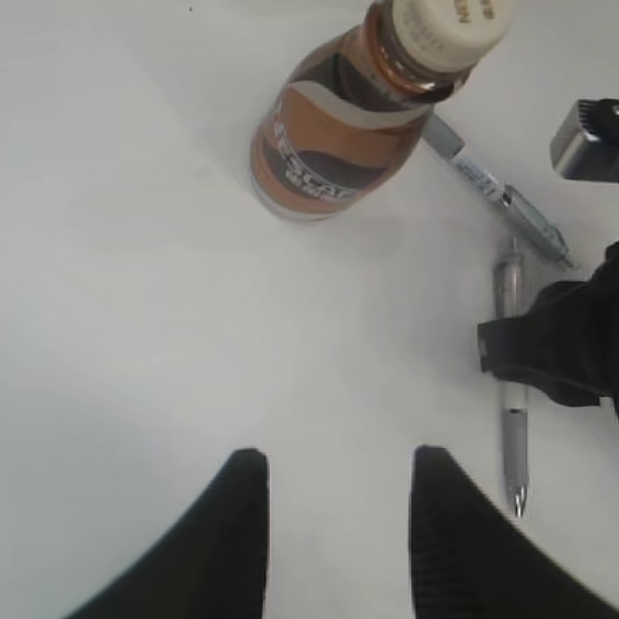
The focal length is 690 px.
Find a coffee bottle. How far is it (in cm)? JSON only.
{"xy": [348, 116], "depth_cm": 24.4}
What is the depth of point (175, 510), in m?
0.313
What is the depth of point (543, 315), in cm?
28.8
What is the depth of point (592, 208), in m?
0.408
